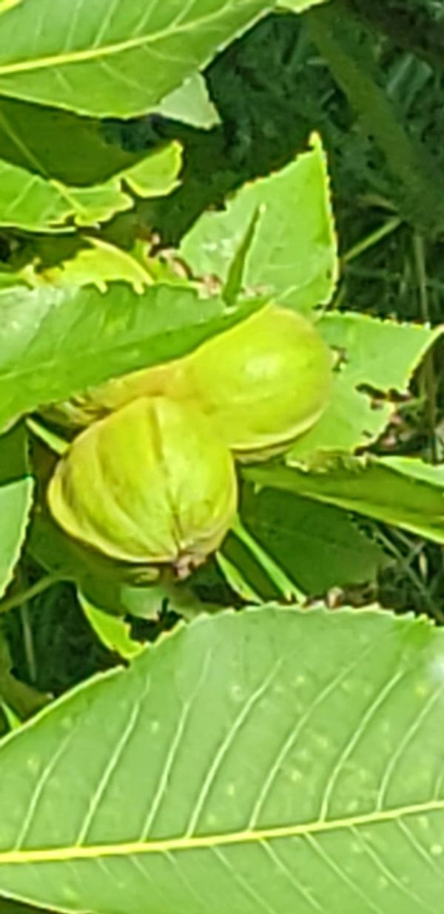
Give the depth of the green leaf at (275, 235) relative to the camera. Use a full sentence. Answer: The depth of the green leaf at (275, 235) is 58.5 centimetres.
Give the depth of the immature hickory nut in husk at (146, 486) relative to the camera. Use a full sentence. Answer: The depth of the immature hickory nut in husk at (146, 486) is 53.0 centimetres.
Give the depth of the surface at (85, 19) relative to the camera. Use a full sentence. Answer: The depth of the surface at (85, 19) is 52.3 centimetres.
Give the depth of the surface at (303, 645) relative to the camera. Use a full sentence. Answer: The depth of the surface at (303, 645) is 50.4 centimetres.
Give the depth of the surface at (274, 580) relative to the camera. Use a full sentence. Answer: The depth of the surface at (274, 580) is 60.0 centimetres.
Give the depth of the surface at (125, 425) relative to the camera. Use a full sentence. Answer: The depth of the surface at (125, 425) is 52.7 centimetres.
